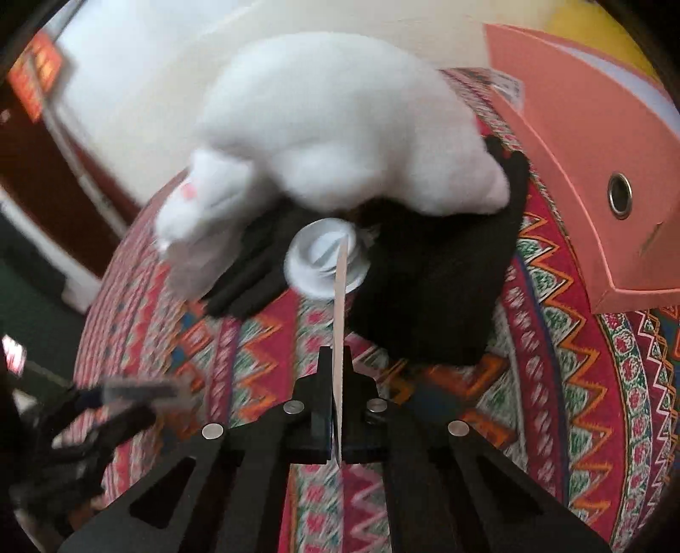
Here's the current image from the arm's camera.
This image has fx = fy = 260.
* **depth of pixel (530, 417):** 10cm
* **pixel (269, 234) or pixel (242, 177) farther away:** pixel (269, 234)
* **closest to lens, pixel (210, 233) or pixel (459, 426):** pixel (459, 426)
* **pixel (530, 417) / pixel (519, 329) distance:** 6cm
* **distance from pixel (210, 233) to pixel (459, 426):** 25cm
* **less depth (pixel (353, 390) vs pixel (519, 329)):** pixel (353, 390)
